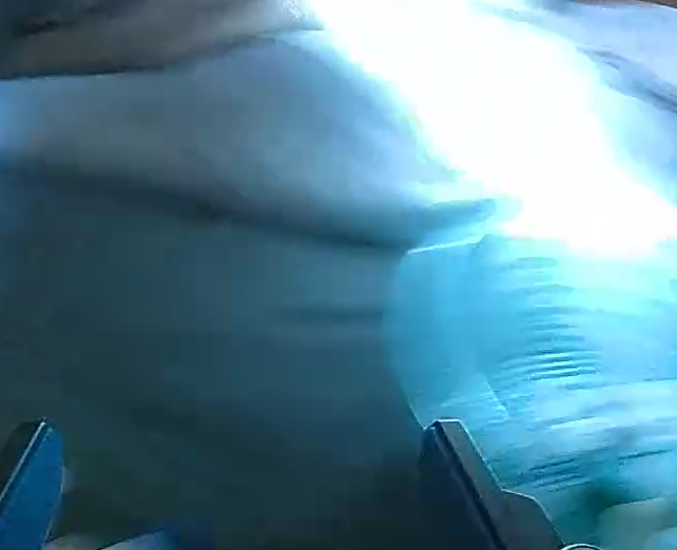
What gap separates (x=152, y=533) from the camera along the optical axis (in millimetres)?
305

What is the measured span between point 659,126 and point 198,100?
50.7cm

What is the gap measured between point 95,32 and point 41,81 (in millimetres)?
104

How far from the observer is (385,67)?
0.727 m

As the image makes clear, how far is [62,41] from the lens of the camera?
0.717m

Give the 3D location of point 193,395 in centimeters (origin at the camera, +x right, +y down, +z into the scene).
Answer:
(-9.0, 7.7, 39.8)

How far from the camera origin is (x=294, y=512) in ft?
1.109

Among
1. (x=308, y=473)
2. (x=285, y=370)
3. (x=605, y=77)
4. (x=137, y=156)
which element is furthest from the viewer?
(x=605, y=77)

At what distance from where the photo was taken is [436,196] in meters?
0.595

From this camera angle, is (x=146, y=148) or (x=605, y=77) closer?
(x=146, y=148)

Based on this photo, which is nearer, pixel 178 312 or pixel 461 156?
pixel 178 312

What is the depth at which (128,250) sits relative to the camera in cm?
51.5

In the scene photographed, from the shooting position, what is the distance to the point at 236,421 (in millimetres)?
386

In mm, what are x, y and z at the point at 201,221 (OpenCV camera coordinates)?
(-122, -48, 572)

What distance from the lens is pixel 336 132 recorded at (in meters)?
0.643

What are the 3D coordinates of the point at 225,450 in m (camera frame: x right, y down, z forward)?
(-0.064, 0.103, 0.366)

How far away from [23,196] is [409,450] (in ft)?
1.383

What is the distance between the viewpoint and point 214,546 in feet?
1.009

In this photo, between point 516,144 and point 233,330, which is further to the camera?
point 516,144

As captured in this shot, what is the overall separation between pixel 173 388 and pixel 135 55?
48.5cm

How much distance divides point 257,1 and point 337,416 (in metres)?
0.663

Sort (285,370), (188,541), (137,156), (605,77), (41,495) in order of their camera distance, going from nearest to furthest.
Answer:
(41,495) → (188,541) → (285,370) → (137,156) → (605,77)

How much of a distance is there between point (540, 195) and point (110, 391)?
41.5cm
